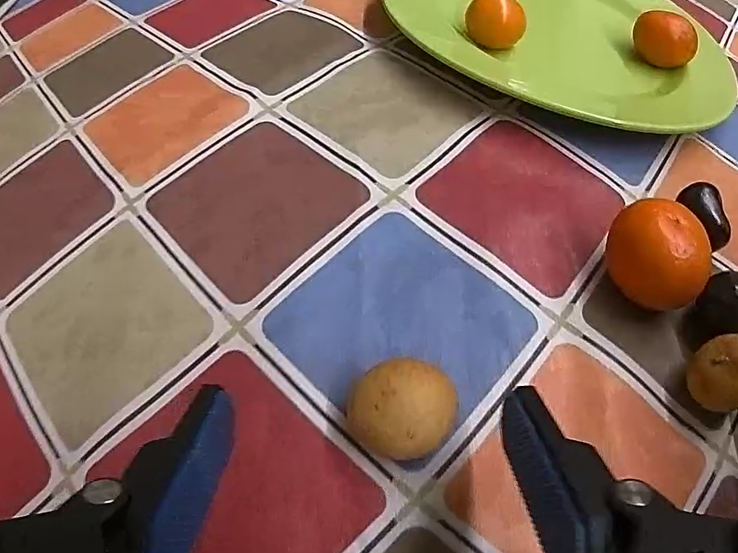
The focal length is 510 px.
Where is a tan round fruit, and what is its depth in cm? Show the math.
Location: (402, 404)
Edges: (351, 391), (451, 425)
Size in pixels = √((451 - 351)² + (425 - 391)²) = 106 px
Physical size ≈ 2.7 cm
Depth = focal length · physical size / size in pixels = 510 · 2.7 / 106 = 13.0 cm
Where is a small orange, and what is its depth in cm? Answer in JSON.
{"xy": [658, 248], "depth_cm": 14.2}
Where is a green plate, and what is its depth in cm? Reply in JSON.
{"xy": [576, 62], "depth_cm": 24.5}
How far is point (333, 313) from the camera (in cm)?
16.3
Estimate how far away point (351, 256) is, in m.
0.175
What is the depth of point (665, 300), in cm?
14.6
